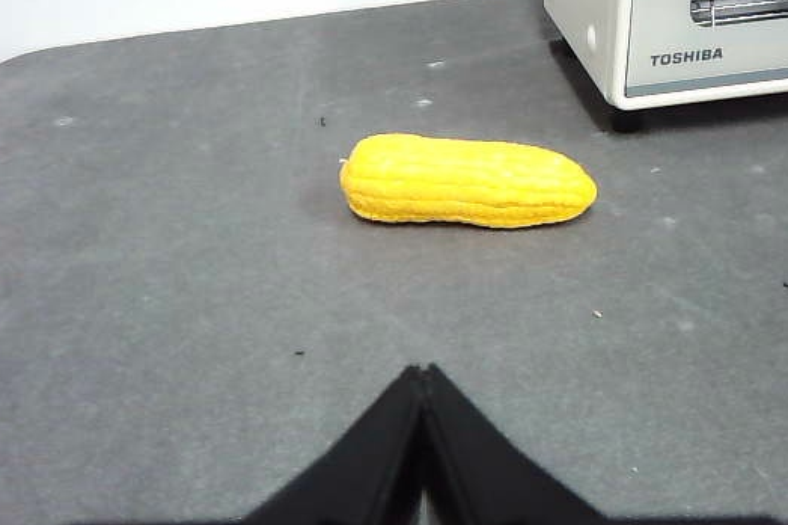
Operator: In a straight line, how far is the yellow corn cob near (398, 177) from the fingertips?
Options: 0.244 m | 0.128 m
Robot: 0.244 m
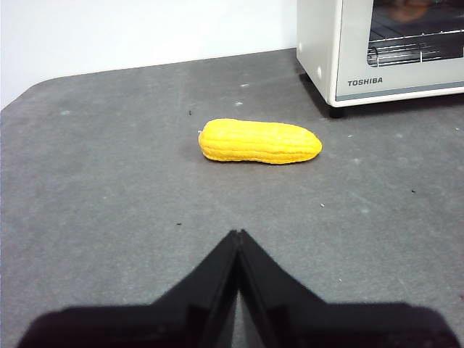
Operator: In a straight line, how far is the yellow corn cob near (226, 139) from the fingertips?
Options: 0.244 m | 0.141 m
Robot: 0.244 m
